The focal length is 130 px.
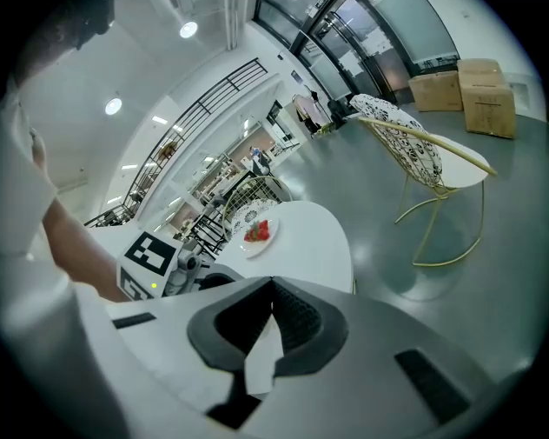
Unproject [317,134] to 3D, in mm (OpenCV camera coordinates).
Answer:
(1427, -2810, 3751)

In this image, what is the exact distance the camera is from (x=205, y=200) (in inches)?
172.40

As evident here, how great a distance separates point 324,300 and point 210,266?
185 millimetres

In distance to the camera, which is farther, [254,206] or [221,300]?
[254,206]

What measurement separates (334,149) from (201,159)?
429.3 centimetres

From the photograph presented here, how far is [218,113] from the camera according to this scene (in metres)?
3.291

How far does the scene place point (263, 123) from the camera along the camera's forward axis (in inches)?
185.01

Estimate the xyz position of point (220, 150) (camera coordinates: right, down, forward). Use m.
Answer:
(-2.017, -2.536, 4.313)

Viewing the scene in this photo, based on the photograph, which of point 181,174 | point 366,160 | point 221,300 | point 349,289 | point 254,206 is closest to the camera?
point 221,300

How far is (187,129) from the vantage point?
3.388m

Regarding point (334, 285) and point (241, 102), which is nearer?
point (334, 285)

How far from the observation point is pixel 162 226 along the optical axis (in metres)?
4.478

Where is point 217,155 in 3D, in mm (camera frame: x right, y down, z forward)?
(-2114, -2375, 4335)

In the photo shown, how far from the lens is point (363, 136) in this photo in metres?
1.852

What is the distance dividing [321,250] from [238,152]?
5.492 meters

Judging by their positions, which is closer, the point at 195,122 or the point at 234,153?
the point at 195,122

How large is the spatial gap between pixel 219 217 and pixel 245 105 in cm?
383.6

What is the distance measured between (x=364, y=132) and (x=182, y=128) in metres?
5.216

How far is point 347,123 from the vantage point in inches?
108.79

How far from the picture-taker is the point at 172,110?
9.642ft

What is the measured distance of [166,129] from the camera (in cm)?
317.8

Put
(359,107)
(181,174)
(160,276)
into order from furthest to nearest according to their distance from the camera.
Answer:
(181,174), (359,107), (160,276)

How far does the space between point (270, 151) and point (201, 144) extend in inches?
106.55
